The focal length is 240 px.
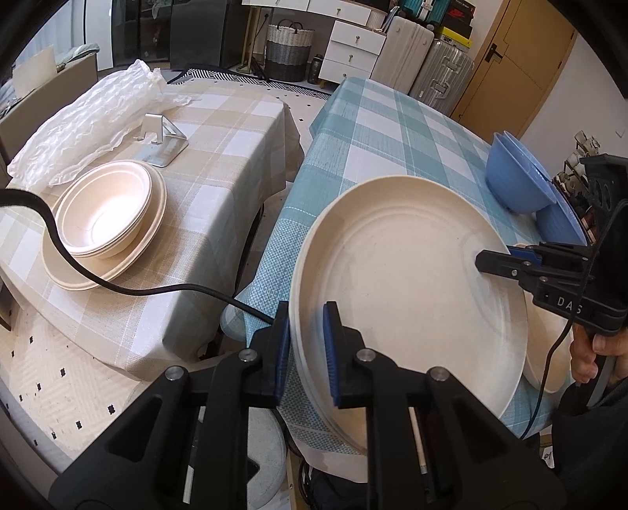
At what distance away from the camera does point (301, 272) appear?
134 millimetres

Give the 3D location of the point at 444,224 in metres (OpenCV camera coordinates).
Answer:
(0.137, -0.021, 0.214)

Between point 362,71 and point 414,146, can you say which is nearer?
point 414,146

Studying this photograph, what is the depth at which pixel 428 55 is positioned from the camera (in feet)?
4.15

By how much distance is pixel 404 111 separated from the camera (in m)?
0.49

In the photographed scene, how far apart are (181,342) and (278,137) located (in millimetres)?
515

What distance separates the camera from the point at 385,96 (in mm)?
526

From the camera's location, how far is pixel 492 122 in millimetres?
1932

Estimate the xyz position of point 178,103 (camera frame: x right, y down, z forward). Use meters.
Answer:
(-0.329, -0.362, 0.474)

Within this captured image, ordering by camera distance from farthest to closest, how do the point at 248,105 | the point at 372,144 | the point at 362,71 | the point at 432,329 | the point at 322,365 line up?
the point at 362,71 → the point at 248,105 → the point at 372,144 → the point at 432,329 → the point at 322,365

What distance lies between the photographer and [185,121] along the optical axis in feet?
1.46

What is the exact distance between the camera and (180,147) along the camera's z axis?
1.271ft

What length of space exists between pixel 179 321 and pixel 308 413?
0.20 m

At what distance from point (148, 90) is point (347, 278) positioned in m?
0.54

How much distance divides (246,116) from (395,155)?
35.9 cm

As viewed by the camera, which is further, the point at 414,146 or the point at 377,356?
the point at 414,146

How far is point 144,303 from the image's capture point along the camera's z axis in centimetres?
23.2
